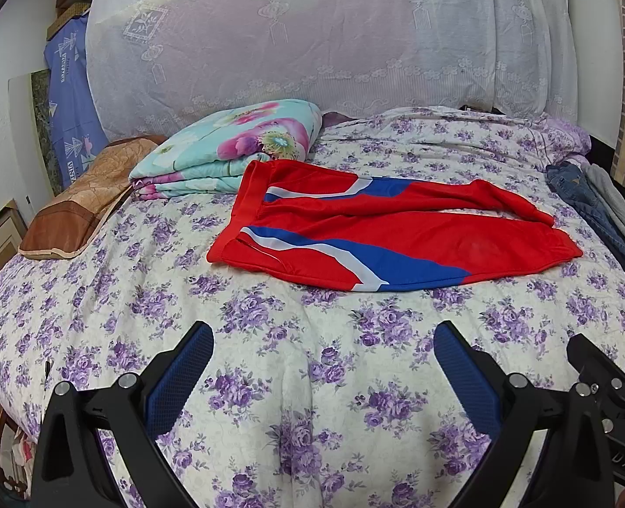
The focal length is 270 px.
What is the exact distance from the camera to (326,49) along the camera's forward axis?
648mm

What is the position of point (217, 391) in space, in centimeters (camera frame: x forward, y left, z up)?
(21.7, 9.0, -12.8)

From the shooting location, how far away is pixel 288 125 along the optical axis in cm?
57.1

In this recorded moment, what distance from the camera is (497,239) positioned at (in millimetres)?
362

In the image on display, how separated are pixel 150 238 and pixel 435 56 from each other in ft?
2.876

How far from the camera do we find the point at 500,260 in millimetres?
328

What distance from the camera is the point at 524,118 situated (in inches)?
24.12

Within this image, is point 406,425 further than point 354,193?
No

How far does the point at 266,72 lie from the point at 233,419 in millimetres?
881

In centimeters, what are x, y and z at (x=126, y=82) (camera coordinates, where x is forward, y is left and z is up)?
(65.9, 69.1, 61.9)

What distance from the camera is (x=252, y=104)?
78.2 centimetres

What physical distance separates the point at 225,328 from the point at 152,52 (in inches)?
37.50

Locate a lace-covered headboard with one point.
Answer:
(307,41)

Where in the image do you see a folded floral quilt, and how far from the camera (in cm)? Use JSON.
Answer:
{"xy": [233, 146], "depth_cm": 49.9}

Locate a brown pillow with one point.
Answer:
[79,207]

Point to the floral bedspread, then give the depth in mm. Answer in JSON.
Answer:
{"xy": [281, 334], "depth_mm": 267}

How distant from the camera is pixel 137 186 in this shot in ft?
1.894

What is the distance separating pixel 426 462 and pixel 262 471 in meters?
0.133

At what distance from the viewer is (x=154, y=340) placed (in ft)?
0.885

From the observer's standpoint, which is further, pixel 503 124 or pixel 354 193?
pixel 503 124

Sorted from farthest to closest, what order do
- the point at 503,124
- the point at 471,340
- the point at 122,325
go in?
the point at 503,124 > the point at 122,325 > the point at 471,340
